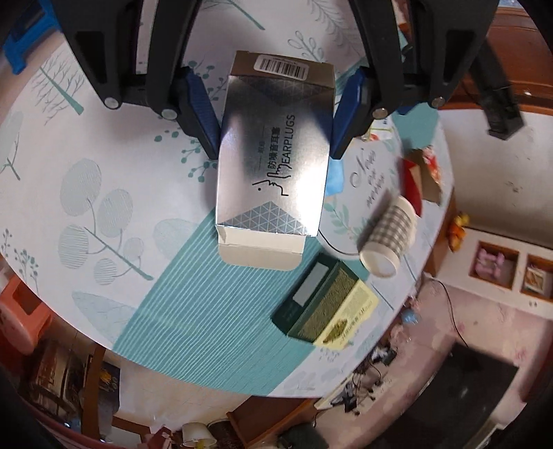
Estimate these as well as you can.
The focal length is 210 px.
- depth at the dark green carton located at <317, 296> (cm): 18.3
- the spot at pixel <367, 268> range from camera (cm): 25.2
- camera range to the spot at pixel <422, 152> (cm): 23.5
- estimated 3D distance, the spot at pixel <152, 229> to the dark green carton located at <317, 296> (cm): 15.2
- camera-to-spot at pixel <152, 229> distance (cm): 13.4
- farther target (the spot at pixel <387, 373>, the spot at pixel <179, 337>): spot at pixel <387, 373>
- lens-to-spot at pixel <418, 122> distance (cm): 29.5
